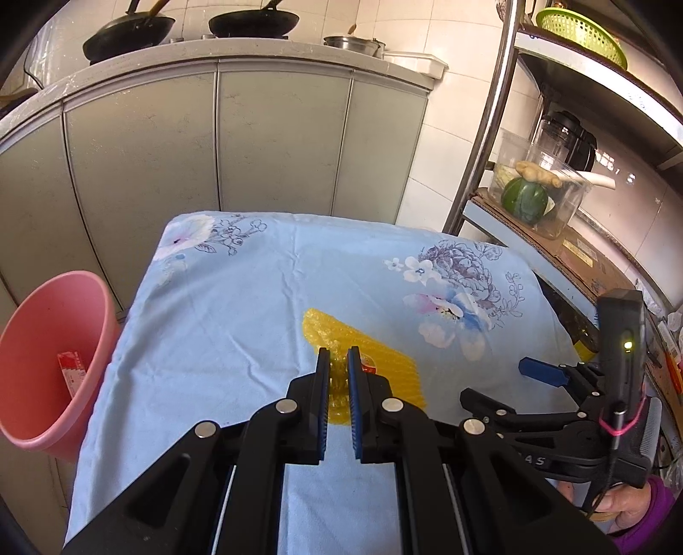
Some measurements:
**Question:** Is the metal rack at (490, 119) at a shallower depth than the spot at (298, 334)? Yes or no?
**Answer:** No

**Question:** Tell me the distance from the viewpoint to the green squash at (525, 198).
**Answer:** 14.8 inches

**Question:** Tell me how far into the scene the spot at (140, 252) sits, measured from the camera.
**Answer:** 22.7 inches

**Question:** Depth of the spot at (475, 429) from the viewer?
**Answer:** 2.5 inches

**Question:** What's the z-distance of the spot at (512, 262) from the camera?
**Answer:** 13.4 inches

